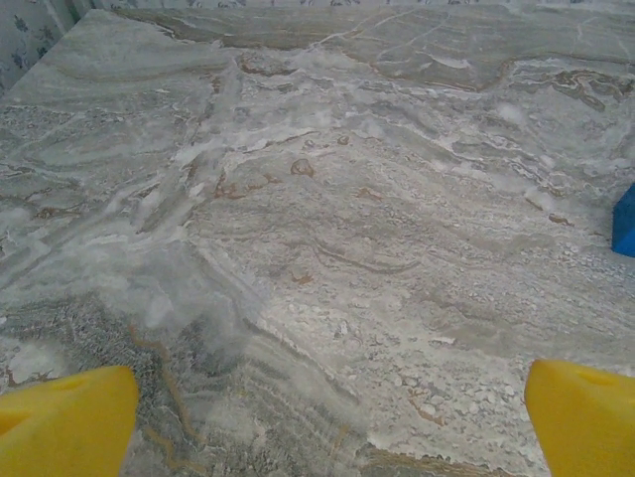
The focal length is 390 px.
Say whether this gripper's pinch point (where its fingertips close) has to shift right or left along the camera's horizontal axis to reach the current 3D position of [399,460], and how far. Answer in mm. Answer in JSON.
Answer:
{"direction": "right", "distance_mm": 26}

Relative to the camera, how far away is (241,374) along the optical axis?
0.156 m

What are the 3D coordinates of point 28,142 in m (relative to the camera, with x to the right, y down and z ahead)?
(-0.196, -0.064, 0.256)

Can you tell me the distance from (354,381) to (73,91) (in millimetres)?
296

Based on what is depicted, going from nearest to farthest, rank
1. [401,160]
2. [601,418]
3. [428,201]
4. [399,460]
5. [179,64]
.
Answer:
[601,418] → [399,460] → [428,201] → [401,160] → [179,64]

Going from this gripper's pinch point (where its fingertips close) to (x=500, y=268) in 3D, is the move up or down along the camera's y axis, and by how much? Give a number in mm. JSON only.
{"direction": "up", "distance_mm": 21}

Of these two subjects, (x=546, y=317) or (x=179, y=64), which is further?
(x=179, y=64)

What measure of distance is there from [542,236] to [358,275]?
0.094 metres

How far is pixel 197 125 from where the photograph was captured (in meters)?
0.259

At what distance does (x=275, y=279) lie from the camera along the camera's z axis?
0.183 meters

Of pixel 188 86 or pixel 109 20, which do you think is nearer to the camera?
pixel 188 86

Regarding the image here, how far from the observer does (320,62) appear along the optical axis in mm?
301

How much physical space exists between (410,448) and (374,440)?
13mm

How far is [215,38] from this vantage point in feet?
1.093

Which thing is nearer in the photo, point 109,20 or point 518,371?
point 518,371

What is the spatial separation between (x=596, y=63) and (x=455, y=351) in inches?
10.19

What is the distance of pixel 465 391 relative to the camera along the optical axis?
0.486 feet

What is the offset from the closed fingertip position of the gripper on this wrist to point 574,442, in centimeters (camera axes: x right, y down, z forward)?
(4.9, 0.5, -1.7)

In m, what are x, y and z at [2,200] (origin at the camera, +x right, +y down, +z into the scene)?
(-0.186, -0.023, 0.224)

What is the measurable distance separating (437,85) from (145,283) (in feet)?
0.749

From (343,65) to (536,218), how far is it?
0.599 ft

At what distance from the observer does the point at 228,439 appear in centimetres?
14.2

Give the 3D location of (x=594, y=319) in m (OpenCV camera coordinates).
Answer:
(0.115, 0.034, 0.163)

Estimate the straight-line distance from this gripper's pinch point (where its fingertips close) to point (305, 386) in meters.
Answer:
0.064

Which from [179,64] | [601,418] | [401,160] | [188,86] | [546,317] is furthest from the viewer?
[179,64]

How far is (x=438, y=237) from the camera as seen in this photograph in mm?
193

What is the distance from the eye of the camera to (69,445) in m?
0.071
